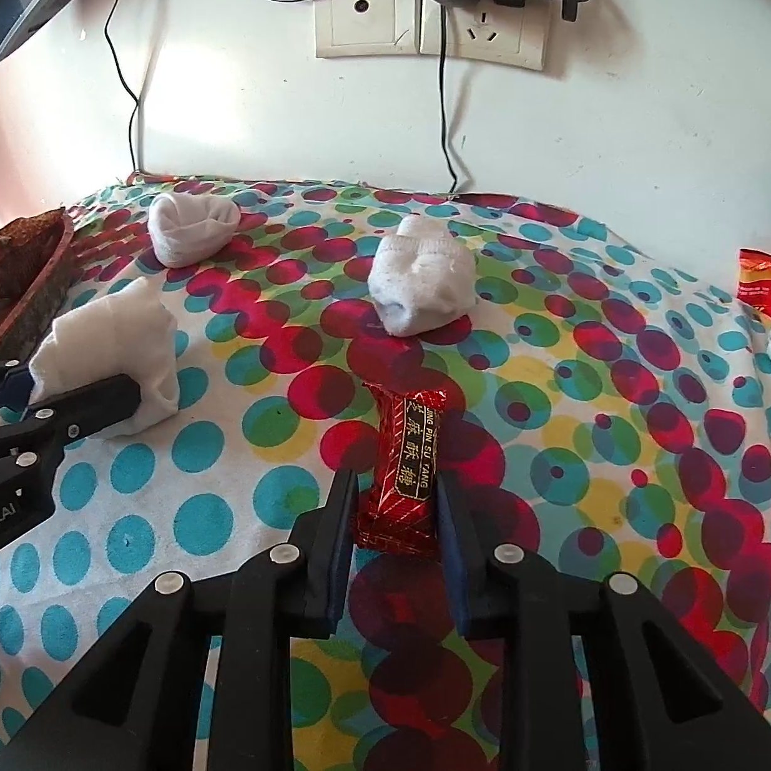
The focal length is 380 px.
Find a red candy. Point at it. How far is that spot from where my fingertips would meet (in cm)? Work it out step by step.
Where the fingertips would meet: at (398, 488), depth ~ 12.9 cm
Red candy: at (394, 519), depth ~ 10.7 cm
Ahead = object depth - fingertip depth = 10.7 - 12.9 = -2.2 cm
Right of the fingertips ~ -0.1 cm
Down from the fingertips ~ 0.3 cm
Straight-line distance = sqrt(ahead**2 + right**2 + down**2) = sqrt((-2.2)**2 + (-0.1)**2 + 0.3**2) = 2.2 cm
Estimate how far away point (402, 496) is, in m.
0.108
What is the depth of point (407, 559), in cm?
11.5
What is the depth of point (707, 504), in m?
0.118
